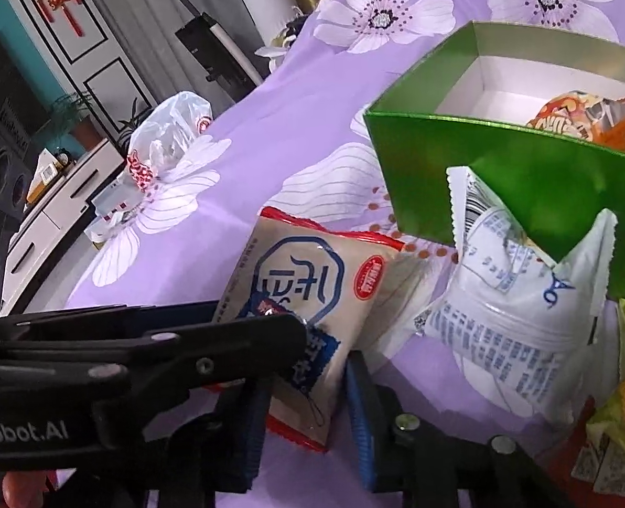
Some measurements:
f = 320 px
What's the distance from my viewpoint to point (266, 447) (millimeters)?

The depth of point (266, 447) is 109 millimetres.

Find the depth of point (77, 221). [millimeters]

Point (77, 221) sits 1555 millimetres from the camera.

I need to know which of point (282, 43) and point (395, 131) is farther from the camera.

Checking point (282, 43) against point (395, 131), the farther from the camera turns out to be point (282, 43).

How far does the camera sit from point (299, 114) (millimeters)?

The camera sees point (299, 114) at a depth of 303 millimetres.

